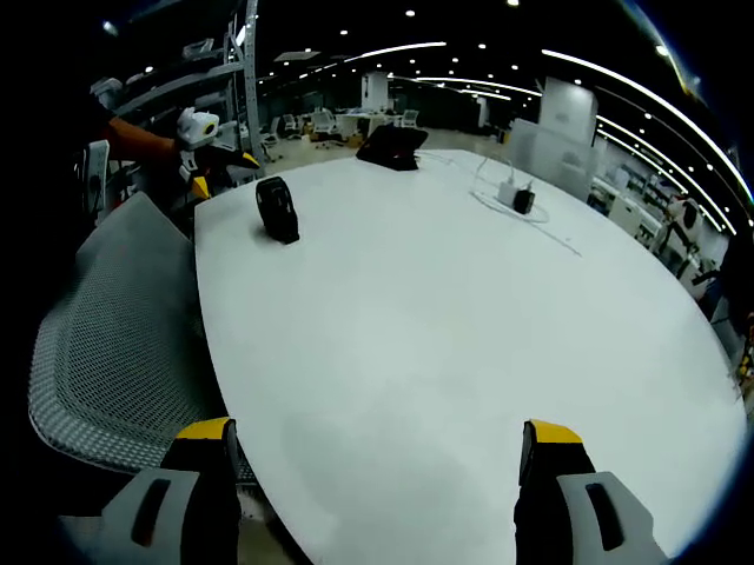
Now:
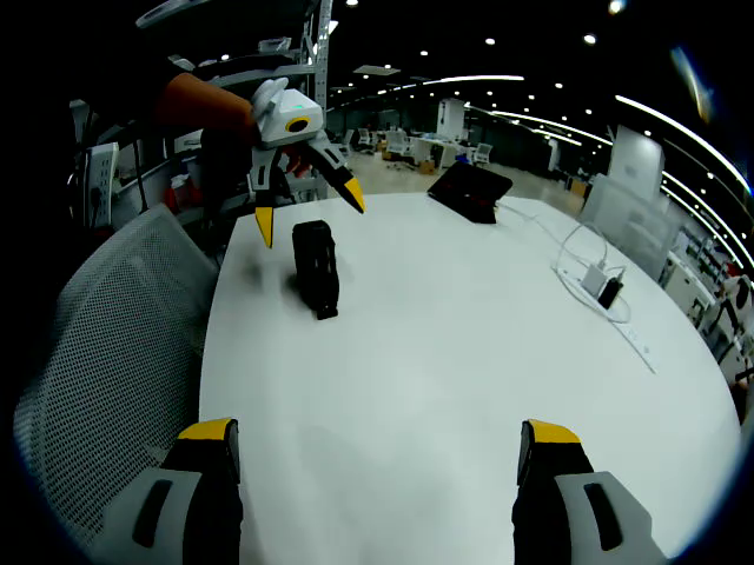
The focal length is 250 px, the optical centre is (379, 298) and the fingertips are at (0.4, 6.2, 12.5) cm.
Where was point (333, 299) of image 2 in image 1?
[294, 230]
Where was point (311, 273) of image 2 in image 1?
[274, 213]
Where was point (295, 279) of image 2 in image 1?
[260, 226]
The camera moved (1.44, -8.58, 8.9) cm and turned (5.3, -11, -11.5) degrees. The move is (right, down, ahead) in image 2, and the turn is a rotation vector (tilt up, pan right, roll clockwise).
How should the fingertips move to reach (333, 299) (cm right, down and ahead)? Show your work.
Match in image 1: (294, 230)
Lens distortion: too large to triangulate
Estimated depth ≈ 27.7 cm
Right of the camera = (x − centre x) × depth ÷ focal length = (333 − 379) × 27.7 ÷ 250 = -5.1 cm
Down from the camera = (y − centre y) × depth ÷ focal length = (299 − 298) × 27.7 ÷ 250 = 0.1 cm
From the fingertips = (right, down, depth) − fingertips = (-5.1, 0.1, 27.7) − (0.4, 6.2, 12.5) = (-5.5, -6.1, 15.2) cm
If I closed now, would that point be between the fingertips? no
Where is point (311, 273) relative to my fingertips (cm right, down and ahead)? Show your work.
Match in image 1: (274, 213)
Lens distortion: too large to triangulate
Estimated depth ≈ 26.9 cm
Right of the camera ≈ -7.5 cm
Down from the camera ≈ -2.7 cm
From the fingertips = (right, down, depth) − fingertips = (-7.5, -2.7, 26.9) − (0.4, 6.2, 12.5) = (-7.9, -8.9, 14.4) cm
If I closed now, would that point be between the fingertips? no
